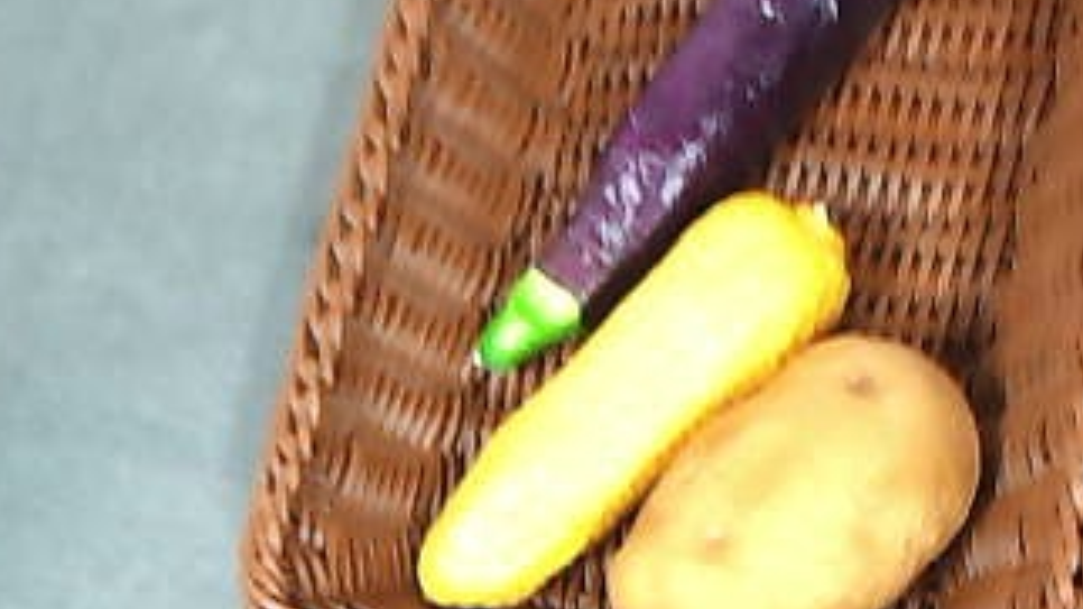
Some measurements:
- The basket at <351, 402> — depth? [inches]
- Approximately 15.1 in.
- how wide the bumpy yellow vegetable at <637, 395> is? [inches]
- Approximately 1.4 in.
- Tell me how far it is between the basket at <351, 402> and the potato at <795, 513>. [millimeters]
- Approximately 116 mm.
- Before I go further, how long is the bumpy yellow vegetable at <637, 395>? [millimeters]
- Approximately 133 mm.
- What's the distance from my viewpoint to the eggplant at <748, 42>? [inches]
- Approximately 14.8 in.
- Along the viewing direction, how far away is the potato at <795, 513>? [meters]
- Approximately 0.328 m.
